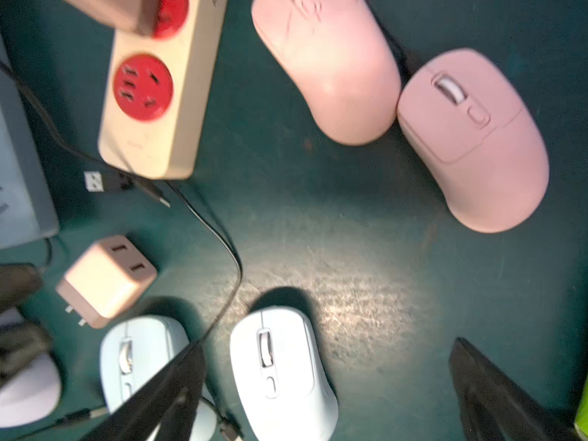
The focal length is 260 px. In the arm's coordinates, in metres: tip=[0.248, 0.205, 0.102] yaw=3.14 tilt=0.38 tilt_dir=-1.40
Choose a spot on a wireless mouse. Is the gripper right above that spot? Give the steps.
Wireless mouse: pixel (468, 125)
Spot straight below the gripper: (337, 277)
Offset right in the image ~ 0.072 m
Offset up in the image ~ 0.093 m
Image right, in the arm's axes = (cos(yaw), sin(yaw)) = (cos(3.14), sin(3.14)) = (-1.000, 0.002)
Image up, in the arm's axes = (-sin(yaw), cos(yaw)) = (-0.002, -1.000)
Move = offset right * image right + offset up * image up = 0.072 * (-1.000, 0.002) + 0.093 * (-0.002, -1.000) = (-0.072, -0.093) m
Goal = tip + move = (0.248, 0.205) + (-0.072, -0.093) = (0.176, 0.112) m
Length of the move = sqrt((-0.072)**2 + (-0.093)**2) = 0.118 m
Lined up (within 0.02 m)? 0.118 >= 0.02, so no
